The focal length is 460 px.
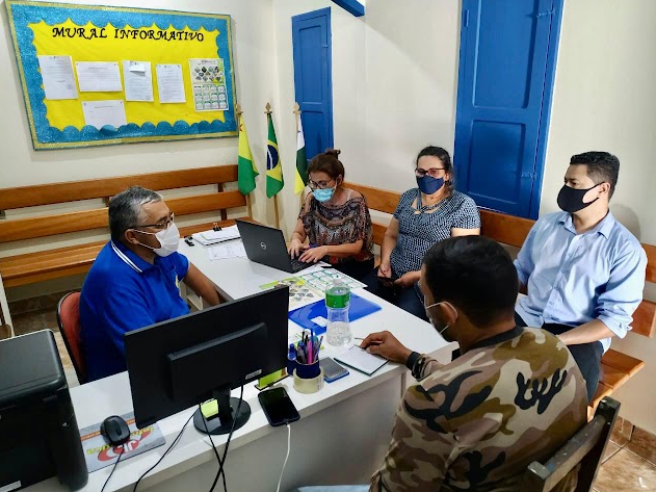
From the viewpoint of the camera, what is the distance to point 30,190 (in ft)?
11.5

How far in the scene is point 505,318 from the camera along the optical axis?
38.4 inches

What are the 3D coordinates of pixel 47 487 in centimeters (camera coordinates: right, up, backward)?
(-63, -54, -104)

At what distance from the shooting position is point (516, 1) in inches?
87.5

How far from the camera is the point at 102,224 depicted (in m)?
3.79

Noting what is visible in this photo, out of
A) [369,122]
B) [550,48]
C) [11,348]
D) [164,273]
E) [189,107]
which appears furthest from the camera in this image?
[189,107]

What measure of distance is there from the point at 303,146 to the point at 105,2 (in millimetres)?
1841

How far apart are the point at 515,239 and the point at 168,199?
2947 millimetres

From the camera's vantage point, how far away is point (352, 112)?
352cm

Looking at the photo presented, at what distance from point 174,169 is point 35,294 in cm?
151

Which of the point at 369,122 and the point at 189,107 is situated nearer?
the point at 369,122

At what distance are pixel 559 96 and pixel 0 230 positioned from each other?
149 inches

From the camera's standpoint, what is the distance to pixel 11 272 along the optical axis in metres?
3.26

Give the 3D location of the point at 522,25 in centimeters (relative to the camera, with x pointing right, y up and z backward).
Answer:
(94, 106, -223)

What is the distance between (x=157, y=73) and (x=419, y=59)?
2.23 metres

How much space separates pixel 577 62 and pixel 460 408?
185 cm

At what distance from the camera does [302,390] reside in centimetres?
133

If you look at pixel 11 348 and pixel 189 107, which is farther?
pixel 189 107

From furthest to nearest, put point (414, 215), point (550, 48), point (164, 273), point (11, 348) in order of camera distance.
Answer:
point (414, 215)
point (550, 48)
point (164, 273)
point (11, 348)

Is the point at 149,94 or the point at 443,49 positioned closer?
the point at 443,49

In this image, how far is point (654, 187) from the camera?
189cm

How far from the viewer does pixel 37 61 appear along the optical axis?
3401 mm

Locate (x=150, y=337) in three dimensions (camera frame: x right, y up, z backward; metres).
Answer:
(-0.39, -0.20, -1.02)
